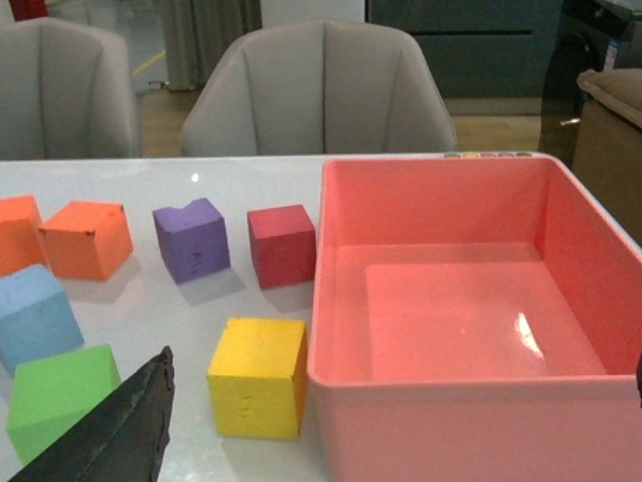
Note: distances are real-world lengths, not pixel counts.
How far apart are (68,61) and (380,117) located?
0.573m

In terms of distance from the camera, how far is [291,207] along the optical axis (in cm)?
58.4

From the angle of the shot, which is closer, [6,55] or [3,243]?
[3,243]

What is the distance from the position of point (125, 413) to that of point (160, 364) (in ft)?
0.044

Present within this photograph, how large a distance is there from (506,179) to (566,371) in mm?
215

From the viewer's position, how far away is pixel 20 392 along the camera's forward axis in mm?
367

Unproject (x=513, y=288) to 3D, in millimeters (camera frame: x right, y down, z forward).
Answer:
(193, 48, 555)

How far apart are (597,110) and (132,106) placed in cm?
135.7

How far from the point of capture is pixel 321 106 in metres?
1.028

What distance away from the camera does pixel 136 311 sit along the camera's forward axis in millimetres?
553

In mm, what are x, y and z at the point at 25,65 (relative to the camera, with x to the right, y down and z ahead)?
(-545, -325, 1039)

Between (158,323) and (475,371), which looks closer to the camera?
(475,371)

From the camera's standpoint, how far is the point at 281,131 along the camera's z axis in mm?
1029

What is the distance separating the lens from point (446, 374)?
0.459 m

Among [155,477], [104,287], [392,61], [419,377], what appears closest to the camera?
[155,477]

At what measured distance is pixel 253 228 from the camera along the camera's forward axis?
551 mm

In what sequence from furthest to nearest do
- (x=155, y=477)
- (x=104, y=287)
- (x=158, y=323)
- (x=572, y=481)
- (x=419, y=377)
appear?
(x=104, y=287) → (x=158, y=323) → (x=419, y=377) → (x=572, y=481) → (x=155, y=477)

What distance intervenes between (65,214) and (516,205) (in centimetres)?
47.9

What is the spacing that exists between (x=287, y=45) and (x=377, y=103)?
188 mm

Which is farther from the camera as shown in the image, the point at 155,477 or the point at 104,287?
the point at 104,287

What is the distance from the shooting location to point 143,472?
8.8cm

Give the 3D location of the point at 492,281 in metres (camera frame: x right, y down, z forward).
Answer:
(0.175, 0.041, 0.566)

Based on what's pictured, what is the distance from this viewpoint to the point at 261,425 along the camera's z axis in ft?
1.317
